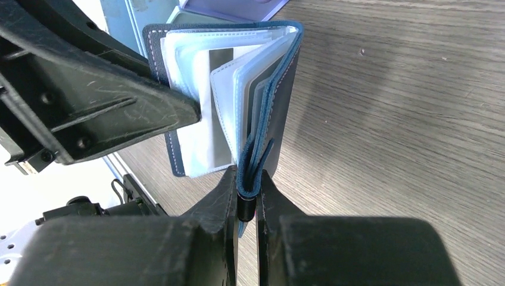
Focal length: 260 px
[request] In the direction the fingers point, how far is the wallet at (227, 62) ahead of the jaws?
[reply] 2.6 centimetres
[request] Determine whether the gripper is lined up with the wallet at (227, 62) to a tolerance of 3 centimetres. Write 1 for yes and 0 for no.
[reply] 0
